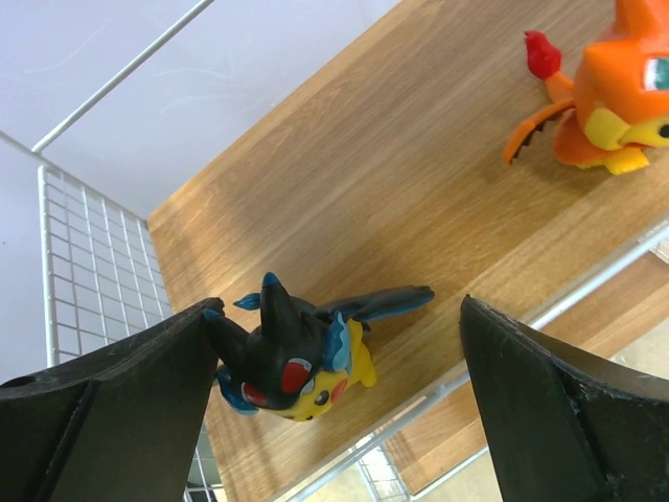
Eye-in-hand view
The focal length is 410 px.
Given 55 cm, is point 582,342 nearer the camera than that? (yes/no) yes
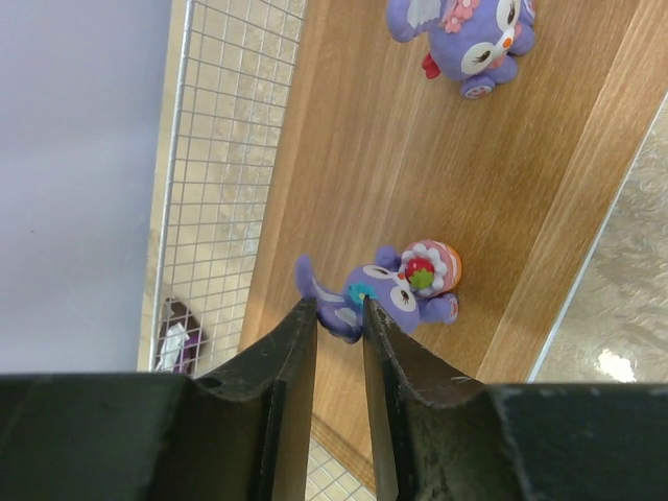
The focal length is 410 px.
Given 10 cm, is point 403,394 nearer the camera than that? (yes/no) yes
